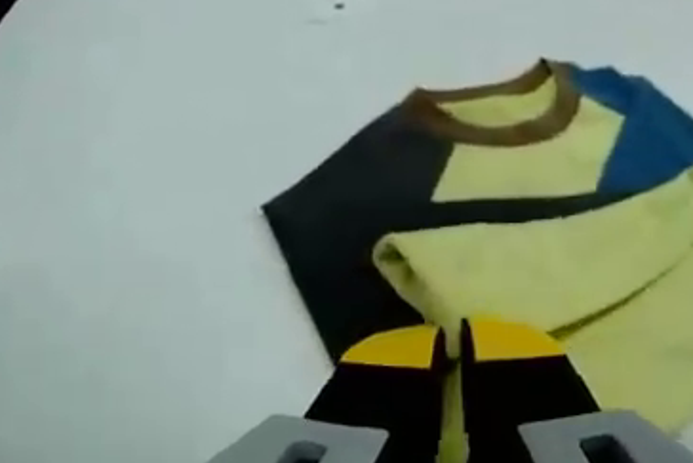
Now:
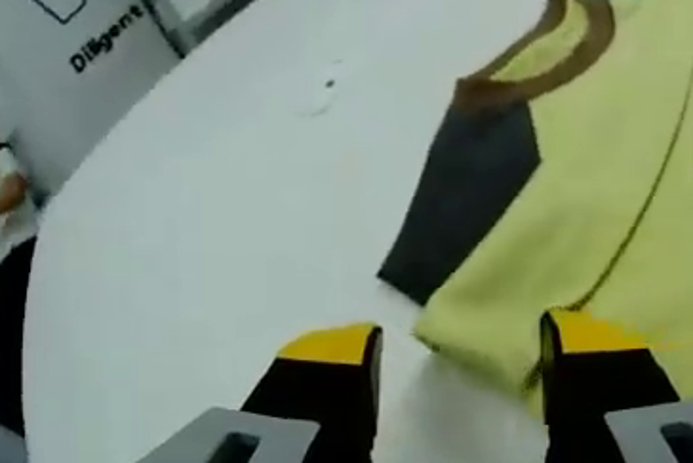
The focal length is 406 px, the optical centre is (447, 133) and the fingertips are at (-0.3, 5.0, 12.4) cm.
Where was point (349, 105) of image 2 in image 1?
[339, 37]
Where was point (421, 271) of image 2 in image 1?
[295, 224]
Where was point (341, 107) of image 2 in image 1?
[333, 34]
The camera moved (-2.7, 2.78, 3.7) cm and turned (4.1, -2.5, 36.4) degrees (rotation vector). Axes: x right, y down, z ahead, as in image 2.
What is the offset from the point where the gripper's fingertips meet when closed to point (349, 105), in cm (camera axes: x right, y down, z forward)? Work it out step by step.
Match in image 1: (339, 37)
Lens distortion: small
With the camera's turn undone = (339, 37) rotated by (-4.1, 2.5, -36.4) degrees = (331, 142)
Shift in y = 142 - 105 = 37 px
Pixels from centre = 142 - 133 = 9 px
Depth = (focal length · move down - pixels from centre · move ahead) / shift = (406 · 2.78 - 9 · 3.7) / 37 = (1128.68 - 33.3) / 37 = 1095.38 / 37 = 29.6 cm
Right of the camera ≈ -7.4 cm
Down from the camera ≈ -2.1 cm
From the fingertips = (right, down, depth) - fingertips = (-7.4, -2.1, 29.6) - (-0.3, 5.0, 12.4) = (-7.1, -7.1, 17.2) cm
Would the fingertips close on that exact spot? no
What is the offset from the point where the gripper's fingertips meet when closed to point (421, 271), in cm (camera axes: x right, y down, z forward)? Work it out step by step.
Match in image 1: (295, 224)
Lens distortion: too large to triangulate
Depth by eye ≈ 16.2 cm
Right of the camera ≈ -1.1 cm
Down from the camera ≈ 5.7 cm
From the fingertips = (right, down, depth) - fingertips = (-1.1, 5.7, 16.2) - (-0.3, 5.0, 12.4) = (-0.8, 0.7, 3.8) cm
Would the fingertips close on that exact spot? no
